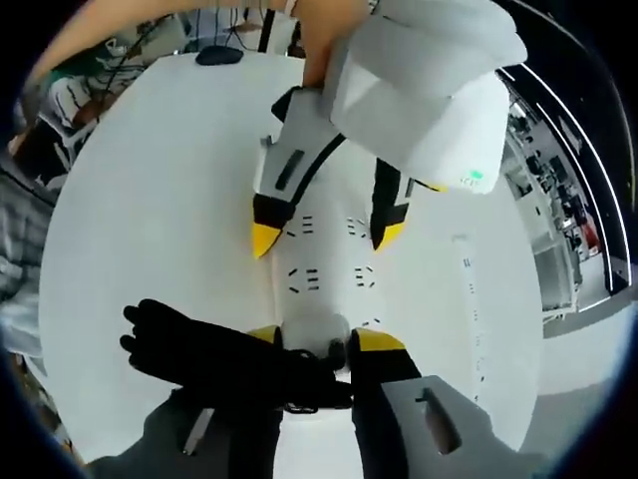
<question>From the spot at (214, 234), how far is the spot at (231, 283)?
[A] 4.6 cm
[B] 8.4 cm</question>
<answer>[A] 4.6 cm</answer>
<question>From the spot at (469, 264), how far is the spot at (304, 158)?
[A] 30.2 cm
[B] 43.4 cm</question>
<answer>[A] 30.2 cm</answer>
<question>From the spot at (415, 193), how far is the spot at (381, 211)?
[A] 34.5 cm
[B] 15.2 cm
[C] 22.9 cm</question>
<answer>[B] 15.2 cm</answer>
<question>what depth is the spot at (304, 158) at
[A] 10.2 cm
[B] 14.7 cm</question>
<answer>[A] 10.2 cm</answer>
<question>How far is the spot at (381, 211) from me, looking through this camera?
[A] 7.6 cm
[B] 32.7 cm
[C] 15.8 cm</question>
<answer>[C] 15.8 cm</answer>
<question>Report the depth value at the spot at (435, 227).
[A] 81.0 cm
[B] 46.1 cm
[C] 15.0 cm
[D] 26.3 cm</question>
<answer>[D] 26.3 cm</answer>
